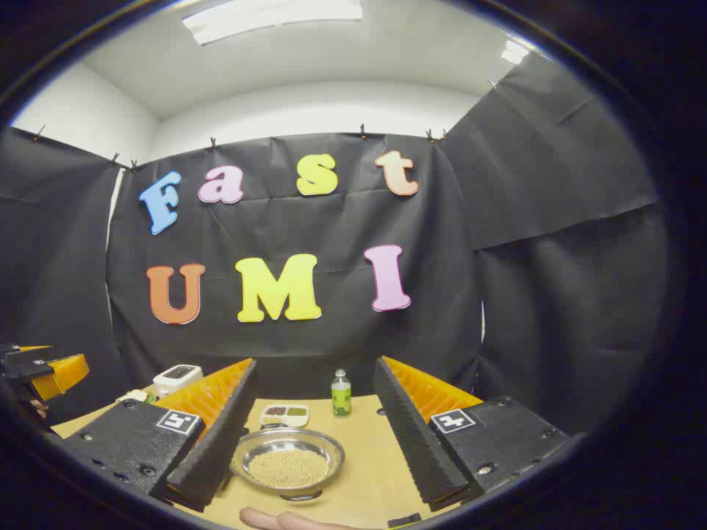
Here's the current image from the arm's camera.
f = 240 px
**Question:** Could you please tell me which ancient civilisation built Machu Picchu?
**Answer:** The Inca

**Question:** Find the distance between the surface at <372, 231> and the camera. Give it in meters. Number only.
**Answer:** 1.053

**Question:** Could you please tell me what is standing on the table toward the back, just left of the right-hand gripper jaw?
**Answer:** A small bottle with a green label

**Question:** The small divided dish located at <284, 415> is how far from the surface at <493, 164> in meters? Number only.
**Answer:** 1.421

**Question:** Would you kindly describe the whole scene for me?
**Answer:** A wide-angle view shows a light-coloured table between two black and orange gripper jaws, with a metal bowl of small beige grains or beans, a divided dish and a bottle on it. Behind the table, black cloth hangs around the area, and colourful letters on it spell "Fast UMI". Part of a person's hand is visible at the bottom edge.

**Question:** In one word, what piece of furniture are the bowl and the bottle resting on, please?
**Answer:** Table

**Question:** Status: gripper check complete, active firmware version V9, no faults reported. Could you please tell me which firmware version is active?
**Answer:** Version V9

**Question:** i need the depth for the small divided dish located at <284, 415>
Give it in meters. Number only.
**Answer:** 0.616

